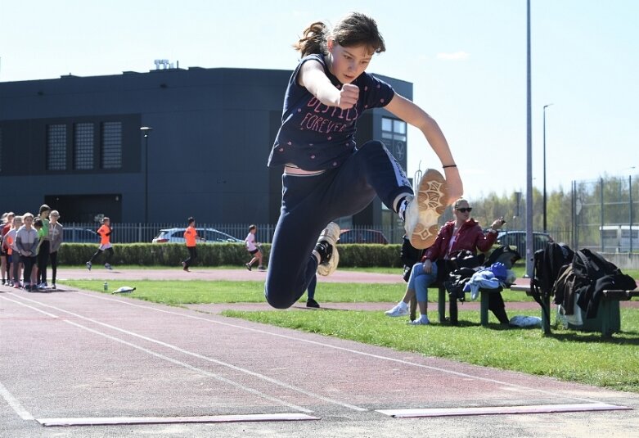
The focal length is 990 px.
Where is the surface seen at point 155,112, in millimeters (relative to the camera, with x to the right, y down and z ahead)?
(-9942, -6462, 59906)

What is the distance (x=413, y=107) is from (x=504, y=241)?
41.3 meters

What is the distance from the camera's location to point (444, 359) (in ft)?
35.3

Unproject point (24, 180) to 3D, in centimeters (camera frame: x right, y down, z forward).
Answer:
(-1890, -246, 6309)

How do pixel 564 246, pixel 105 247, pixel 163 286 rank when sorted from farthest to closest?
1. pixel 105 247
2. pixel 163 286
3. pixel 564 246

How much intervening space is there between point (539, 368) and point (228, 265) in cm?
3357

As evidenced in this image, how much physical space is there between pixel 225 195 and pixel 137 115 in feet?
25.8

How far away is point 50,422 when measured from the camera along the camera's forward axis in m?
6.59

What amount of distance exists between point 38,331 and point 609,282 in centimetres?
766

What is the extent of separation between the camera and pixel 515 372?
32.1 feet

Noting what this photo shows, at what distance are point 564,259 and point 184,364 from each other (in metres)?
5.59

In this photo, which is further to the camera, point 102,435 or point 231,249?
point 231,249

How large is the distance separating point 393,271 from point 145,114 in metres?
26.1

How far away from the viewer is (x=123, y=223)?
60125mm

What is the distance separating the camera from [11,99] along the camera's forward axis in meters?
63.8

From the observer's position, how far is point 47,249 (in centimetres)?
2353

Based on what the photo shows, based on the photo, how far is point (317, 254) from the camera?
7.68 meters

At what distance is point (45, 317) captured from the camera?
16.0m

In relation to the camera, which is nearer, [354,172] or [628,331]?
[354,172]

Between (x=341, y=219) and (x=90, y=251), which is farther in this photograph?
(x=341, y=219)

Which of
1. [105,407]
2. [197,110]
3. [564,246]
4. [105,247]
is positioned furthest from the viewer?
[197,110]

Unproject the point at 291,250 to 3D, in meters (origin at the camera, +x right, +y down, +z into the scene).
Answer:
(-0.19, 0.22, 6.78)

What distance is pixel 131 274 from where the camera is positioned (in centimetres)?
3441
